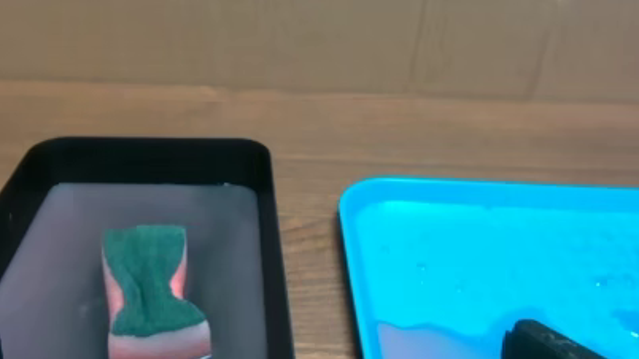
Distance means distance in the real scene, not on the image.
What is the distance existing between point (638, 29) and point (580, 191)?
0.287 meters

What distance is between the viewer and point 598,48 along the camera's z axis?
24.62 inches

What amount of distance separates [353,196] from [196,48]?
0.965 feet

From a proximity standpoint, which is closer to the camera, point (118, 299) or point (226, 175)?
point (118, 299)

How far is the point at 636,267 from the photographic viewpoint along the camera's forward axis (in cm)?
38.9

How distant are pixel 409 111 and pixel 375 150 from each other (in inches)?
4.11

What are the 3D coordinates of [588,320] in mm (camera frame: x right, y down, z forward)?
(163, 86, 341)

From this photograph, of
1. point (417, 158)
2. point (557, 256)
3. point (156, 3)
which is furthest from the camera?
point (156, 3)

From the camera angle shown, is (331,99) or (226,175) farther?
(331,99)

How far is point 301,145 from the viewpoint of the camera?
0.502 metres

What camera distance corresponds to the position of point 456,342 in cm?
31.4

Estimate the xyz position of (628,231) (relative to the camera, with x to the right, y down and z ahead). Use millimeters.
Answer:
(234, 39, 427)

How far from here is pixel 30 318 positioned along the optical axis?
0.944 feet

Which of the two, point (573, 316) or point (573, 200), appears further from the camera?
point (573, 200)

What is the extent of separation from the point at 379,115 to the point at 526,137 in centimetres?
15.0

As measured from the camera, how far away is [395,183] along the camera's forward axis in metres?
0.427

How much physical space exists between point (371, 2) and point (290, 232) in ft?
1.021

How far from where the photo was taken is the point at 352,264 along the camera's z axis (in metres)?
0.346

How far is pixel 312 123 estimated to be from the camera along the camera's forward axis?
1.787 feet

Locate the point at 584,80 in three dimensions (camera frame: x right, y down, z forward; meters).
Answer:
(0.308, -0.118, 0.645)

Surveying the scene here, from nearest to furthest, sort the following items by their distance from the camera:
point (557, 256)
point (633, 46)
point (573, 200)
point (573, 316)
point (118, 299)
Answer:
point (118, 299), point (573, 316), point (557, 256), point (573, 200), point (633, 46)

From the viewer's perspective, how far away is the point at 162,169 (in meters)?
0.409

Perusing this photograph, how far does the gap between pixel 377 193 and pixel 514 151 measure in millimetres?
179
